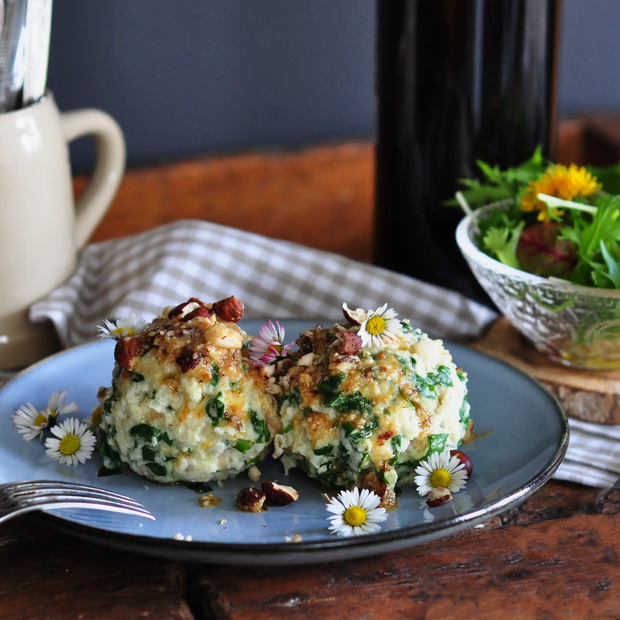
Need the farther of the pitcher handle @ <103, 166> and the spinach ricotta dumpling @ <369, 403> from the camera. The pitcher handle.
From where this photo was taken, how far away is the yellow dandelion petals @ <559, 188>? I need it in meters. 0.626 m.
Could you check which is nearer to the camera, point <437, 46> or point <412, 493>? Point <412, 493>.
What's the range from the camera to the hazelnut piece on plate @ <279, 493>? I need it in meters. 0.494 m.
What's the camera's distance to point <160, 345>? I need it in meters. 0.509 m.
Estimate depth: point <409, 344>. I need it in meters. 0.521 m.
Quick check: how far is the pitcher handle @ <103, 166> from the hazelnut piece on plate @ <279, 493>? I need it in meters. 0.264 m.
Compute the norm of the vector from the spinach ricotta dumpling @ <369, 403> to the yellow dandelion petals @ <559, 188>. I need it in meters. 0.190 m.
